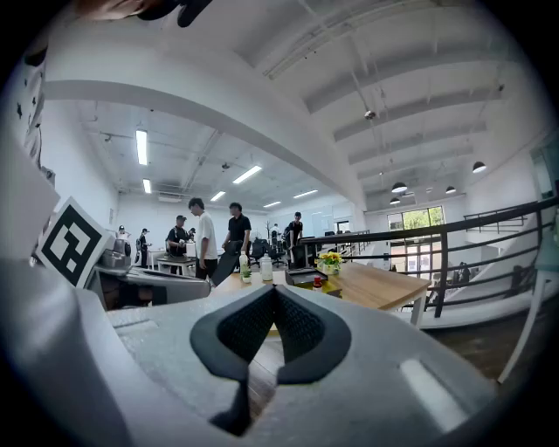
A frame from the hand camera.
Tell me the distance from the viewpoint to pixel (193, 221).
A: 5.36m
B: 3.13m
=> A
i need the depth for pixel (240, 236)
A: 3.38m
B: 2.32m
=> B
For the log: distance between pixel (344, 292) and pixel (240, 236)?
A: 2.02m
B: 0.25m
C: 1.00m
D: 0.50m
=> A
Say the depth of pixel (233, 251).
A: 2.48m
B: 1.30m
=> B
Is pixel (227, 119) located more distant from the camera compared to pixel (344, 292)?
A: No
B: Yes
=> B
